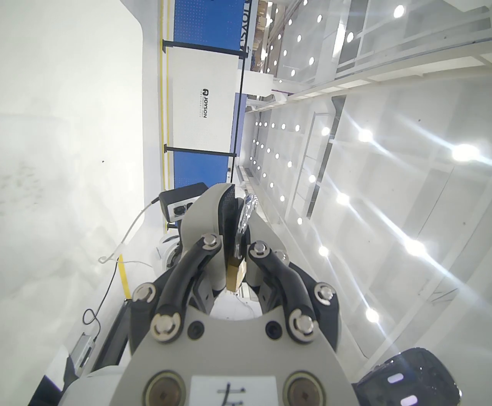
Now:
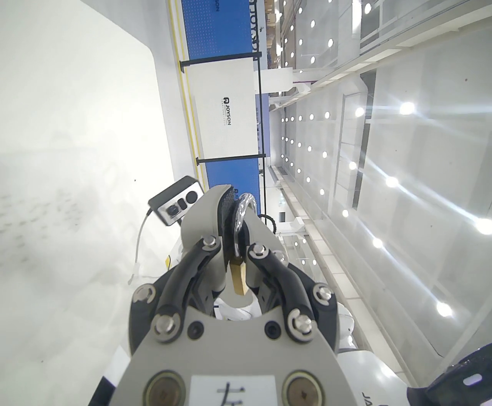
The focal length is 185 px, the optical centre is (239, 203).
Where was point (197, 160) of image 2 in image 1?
[165, 147]
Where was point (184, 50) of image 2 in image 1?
[169, 29]
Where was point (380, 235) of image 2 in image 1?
[326, 244]
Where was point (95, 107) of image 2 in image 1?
[74, 76]
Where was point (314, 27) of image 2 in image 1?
[299, 42]
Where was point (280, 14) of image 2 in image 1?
[270, 20]
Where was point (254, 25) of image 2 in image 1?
[245, 24]
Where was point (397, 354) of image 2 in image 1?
hidden
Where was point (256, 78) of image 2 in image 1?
[239, 77]
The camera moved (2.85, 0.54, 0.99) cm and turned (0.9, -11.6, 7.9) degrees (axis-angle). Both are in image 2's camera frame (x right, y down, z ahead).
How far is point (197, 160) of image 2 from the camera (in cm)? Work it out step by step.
In image 1: (165, 147)
Lens distortion: small
Without the rotation = (165, 147) rotated by (-0.9, 11.6, -7.9) degrees = (200, 161)
Shift in x = 200 - 197 = 3 px, too small to triangulate
Depth ~ 308.3 cm
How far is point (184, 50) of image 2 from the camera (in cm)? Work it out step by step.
In image 1: (169, 29)
Lens distortion: too large to triangulate
Depth ~ 259.6 cm
